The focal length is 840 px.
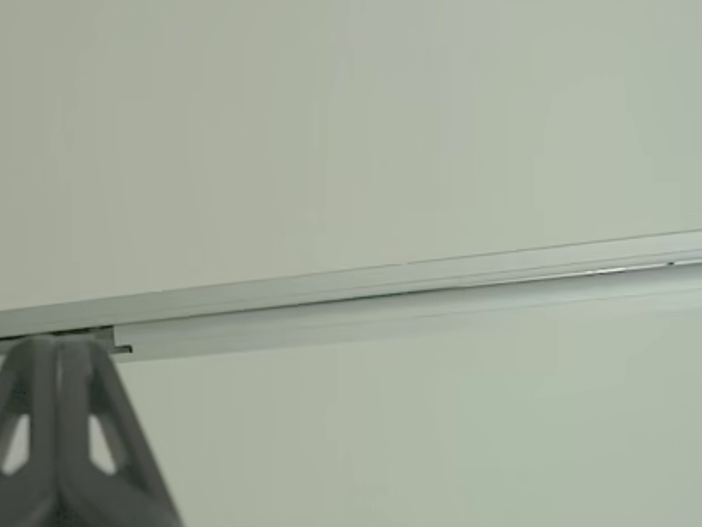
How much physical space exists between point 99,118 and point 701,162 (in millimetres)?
465

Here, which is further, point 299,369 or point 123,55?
point 299,369

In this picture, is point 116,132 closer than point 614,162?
Yes

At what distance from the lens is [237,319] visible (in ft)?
2.407

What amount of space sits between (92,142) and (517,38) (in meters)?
0.324

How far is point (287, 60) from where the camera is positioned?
26.11 inches

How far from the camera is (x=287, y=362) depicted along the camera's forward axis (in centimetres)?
76.2

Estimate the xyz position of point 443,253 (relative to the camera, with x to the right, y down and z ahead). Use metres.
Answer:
(0.072, -0.007, 0.753)

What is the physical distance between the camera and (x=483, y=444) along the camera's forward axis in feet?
2.718

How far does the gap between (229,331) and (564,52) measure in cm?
33.2

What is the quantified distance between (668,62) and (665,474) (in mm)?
374

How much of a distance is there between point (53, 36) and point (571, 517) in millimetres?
645

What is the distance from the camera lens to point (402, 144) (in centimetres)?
71.0

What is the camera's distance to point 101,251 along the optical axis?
681 millimetres

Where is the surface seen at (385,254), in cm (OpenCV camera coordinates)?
(2.6, -0.6, 74.3)

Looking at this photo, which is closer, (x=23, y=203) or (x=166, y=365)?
(x=23, y=203)

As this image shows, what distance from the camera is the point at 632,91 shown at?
0.720 metres

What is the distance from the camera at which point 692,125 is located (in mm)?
742

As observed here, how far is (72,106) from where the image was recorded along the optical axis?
2.076 feet

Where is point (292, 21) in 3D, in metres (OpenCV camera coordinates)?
(-0.044, -0.182, 0.654)

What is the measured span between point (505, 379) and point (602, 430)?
10.0 centimetres
